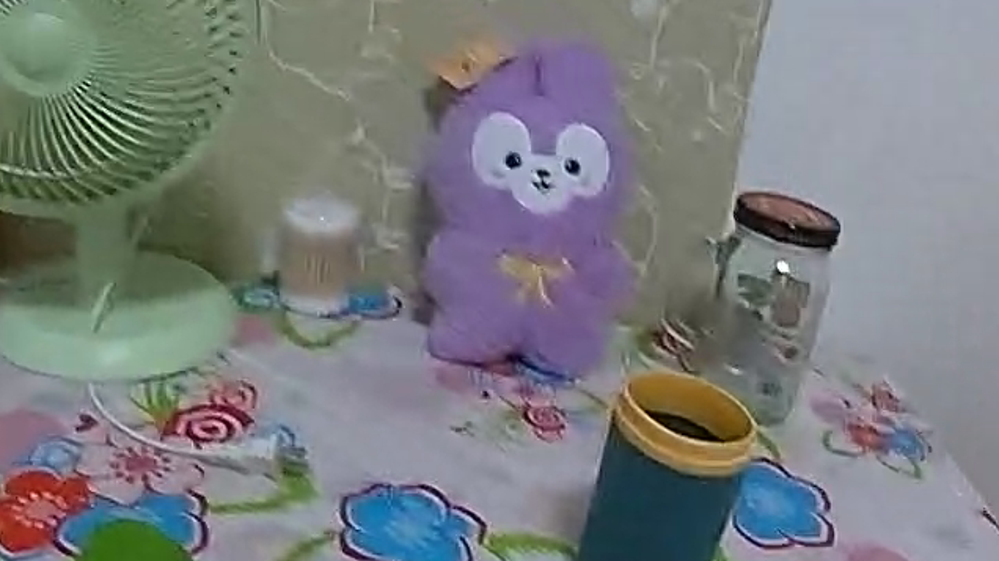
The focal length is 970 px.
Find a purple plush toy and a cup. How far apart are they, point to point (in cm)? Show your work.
Purple plush toy: at (525, 167), depth ≈ 61.2 cm
Cup: at (673, 458), depth ≈ 38.0 cm
Gap in the image plane ≈ 17.0 cm
Depth gap = 61.2 - 38.0 = 23.2 cm
Total distance = √(gap in the image plane² + depth gap²) = √(17.0² + 23.2²) = 28.8 cm
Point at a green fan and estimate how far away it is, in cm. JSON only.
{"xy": [62, 3], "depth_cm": 43.8}
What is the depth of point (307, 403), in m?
0.588
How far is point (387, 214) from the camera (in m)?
0.716
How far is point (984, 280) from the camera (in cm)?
71.9
